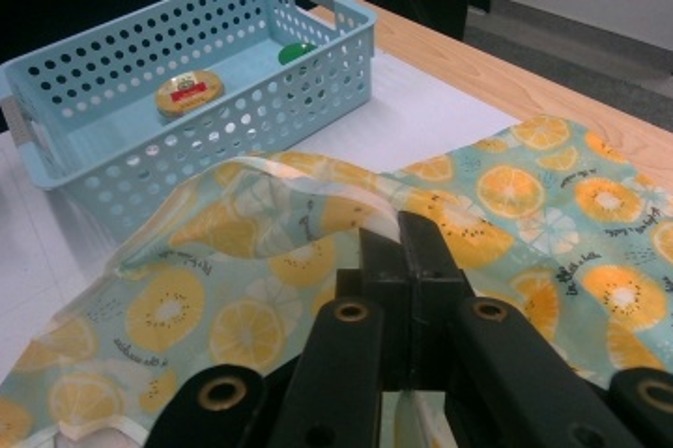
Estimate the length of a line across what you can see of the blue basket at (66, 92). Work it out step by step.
Real size ≈ 28.3 cm
Opposite edges: (26, 165), (372, 30)
Size in pixels = √((372 − 26)² + (165 − 30)²) = 371 px
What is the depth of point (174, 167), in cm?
31.3
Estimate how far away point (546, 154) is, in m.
0.33
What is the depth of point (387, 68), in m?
0.45
